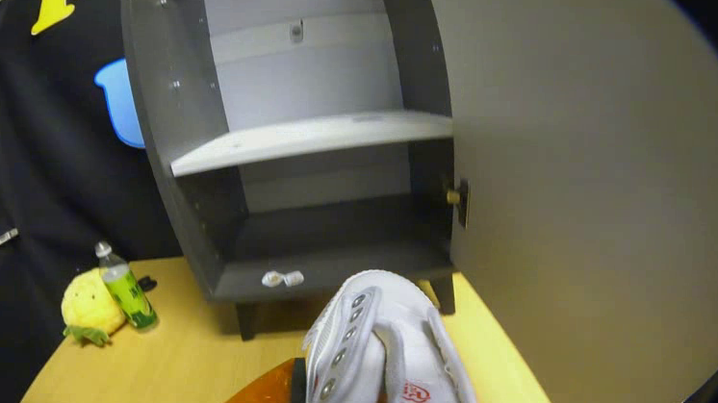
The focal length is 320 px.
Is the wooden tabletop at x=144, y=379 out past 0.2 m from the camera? yes
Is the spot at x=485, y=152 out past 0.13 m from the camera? yes
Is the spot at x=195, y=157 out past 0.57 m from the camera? no
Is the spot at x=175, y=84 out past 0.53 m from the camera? no
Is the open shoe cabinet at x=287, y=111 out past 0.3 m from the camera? yes
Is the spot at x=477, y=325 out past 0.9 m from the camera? no
